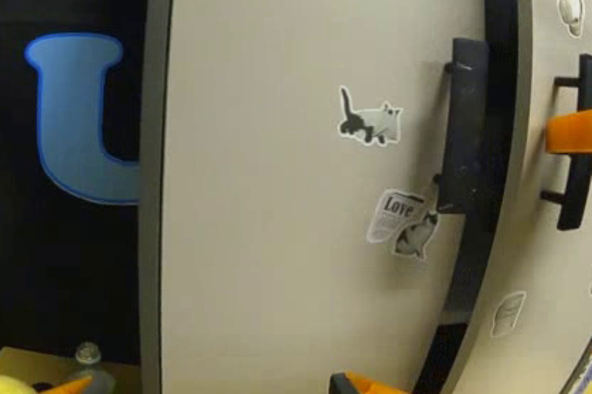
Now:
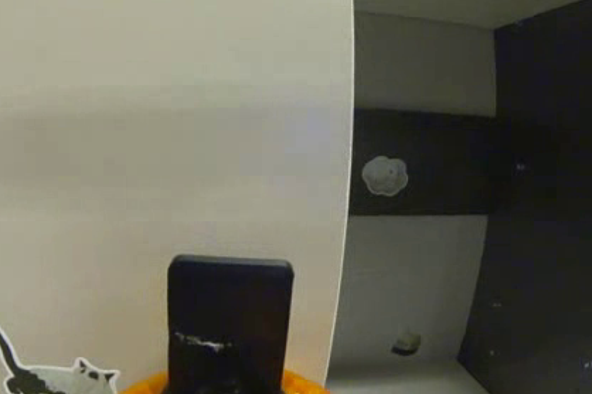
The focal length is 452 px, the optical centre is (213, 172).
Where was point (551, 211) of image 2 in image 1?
hidden
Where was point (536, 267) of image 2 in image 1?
hidden
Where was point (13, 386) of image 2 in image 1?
[347, 127]
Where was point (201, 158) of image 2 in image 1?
[439, 19]
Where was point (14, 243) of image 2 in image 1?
[364, 47]
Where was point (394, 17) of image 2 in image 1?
out of view
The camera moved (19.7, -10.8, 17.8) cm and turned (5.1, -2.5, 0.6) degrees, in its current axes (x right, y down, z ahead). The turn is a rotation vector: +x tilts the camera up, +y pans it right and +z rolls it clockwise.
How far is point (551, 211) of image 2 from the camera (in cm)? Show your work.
Same point in image 1: hidden, so can't triangulate
Estimated depth ≈ 32.9 cm
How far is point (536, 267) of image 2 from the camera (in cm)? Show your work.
Same point in image 1: hidden, so can't triangulate
Estimated depth ≈ 34.5 cm
